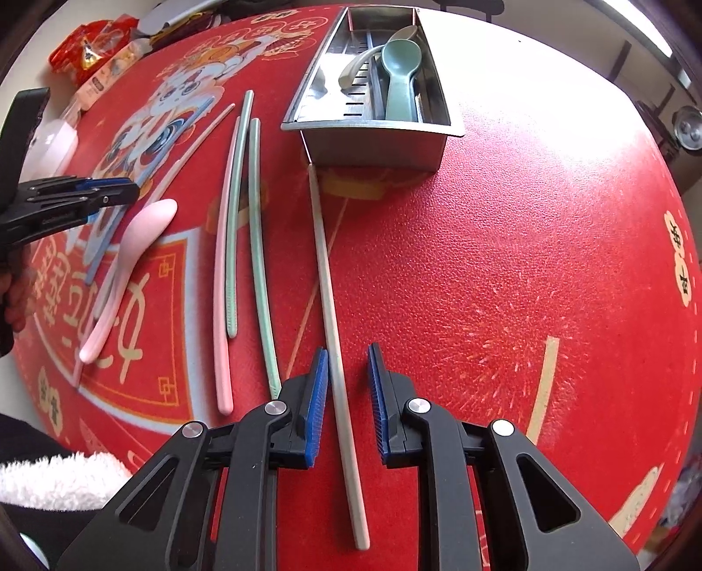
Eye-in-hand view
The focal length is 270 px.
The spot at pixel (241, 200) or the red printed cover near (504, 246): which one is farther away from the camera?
spot at pixel (241, 200)

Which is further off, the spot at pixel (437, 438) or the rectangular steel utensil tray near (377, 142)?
rectangular steel utensil tray near (377, 142)

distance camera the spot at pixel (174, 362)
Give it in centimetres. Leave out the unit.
13.8

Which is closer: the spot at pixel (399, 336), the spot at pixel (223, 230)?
spot at pixel (399, 336)

